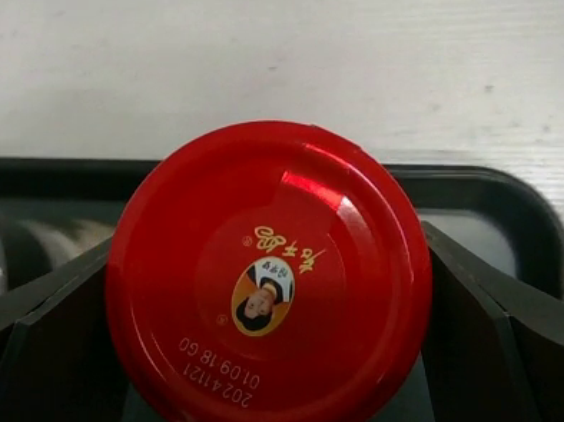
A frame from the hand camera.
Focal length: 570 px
> How far is the surface at (440, 195) from where the picture was taken (centimetres)? Return JSON.
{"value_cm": 24.2}
> Compare the surface at (318, 346) with the surface at (62, 7): which one is closer to the camera? Return JSON.
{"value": "surface at (318, 346)"}
> How far back from the lens is the surface at (327, 7) (centimetres)? Return JSON.
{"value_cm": 27.3}
> What is the distance between the camera and the surface at (214, 45) (centimetres)? Return JSON.
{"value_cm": 27.8}
> Work out how far the surface at (437, 92) is from the camera's viewpoint. Report lengths in centimetres. Return JSON.
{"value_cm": 26.1}
